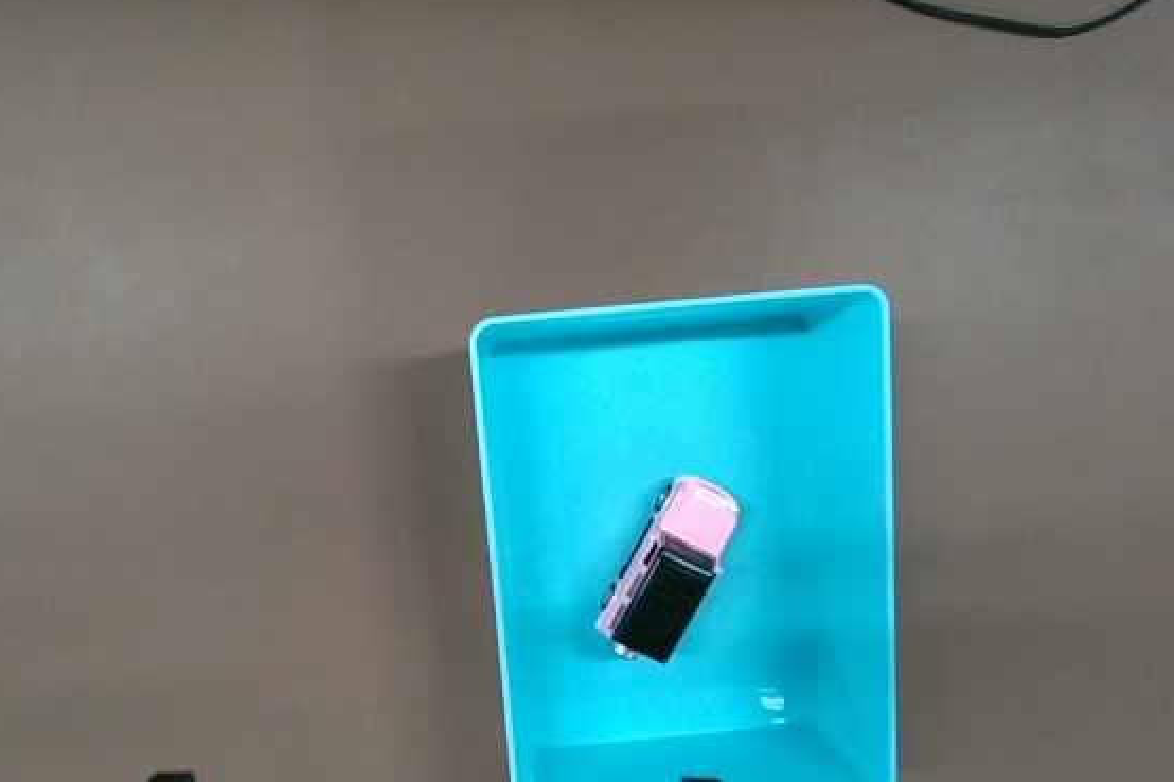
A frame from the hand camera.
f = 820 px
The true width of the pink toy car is 0.054 m.
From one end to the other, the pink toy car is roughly 0.133 m.
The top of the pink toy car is 0.050 m above the table.
